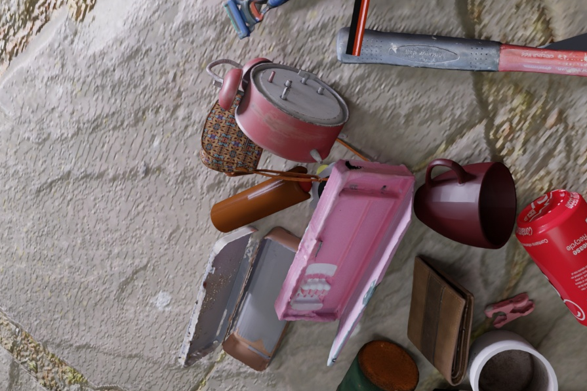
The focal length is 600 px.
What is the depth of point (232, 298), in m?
0.723
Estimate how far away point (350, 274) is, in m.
0.617
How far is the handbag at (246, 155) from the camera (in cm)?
67.5
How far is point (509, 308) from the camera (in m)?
0.674
